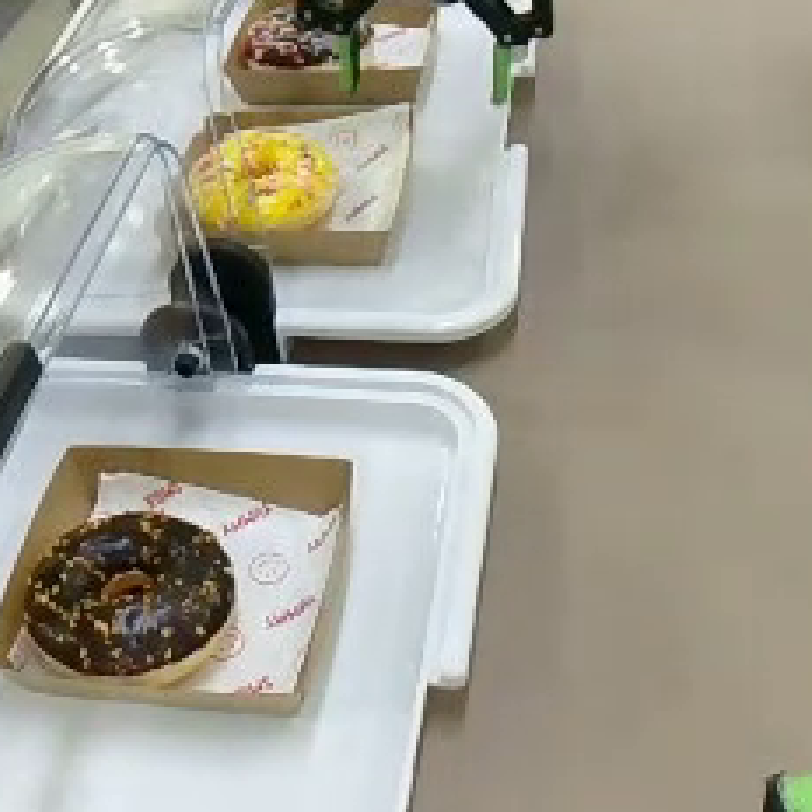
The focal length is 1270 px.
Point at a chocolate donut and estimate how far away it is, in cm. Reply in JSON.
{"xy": [131, 603], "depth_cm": 54.5}
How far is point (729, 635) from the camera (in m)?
0.533
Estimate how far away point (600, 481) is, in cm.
60.1
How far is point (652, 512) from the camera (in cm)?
58.5
